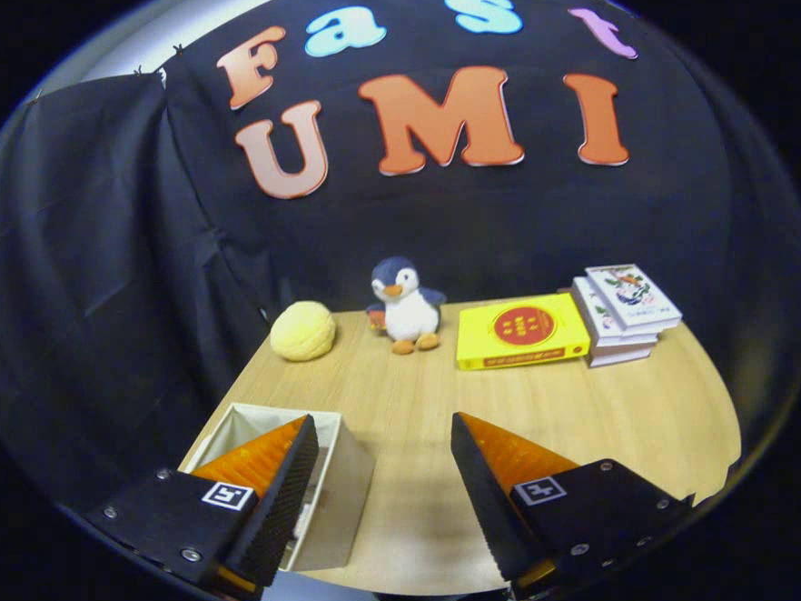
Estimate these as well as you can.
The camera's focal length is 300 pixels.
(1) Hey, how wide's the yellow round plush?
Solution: 5.8 inches
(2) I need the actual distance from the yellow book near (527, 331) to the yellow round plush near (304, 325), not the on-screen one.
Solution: 18.5 inches
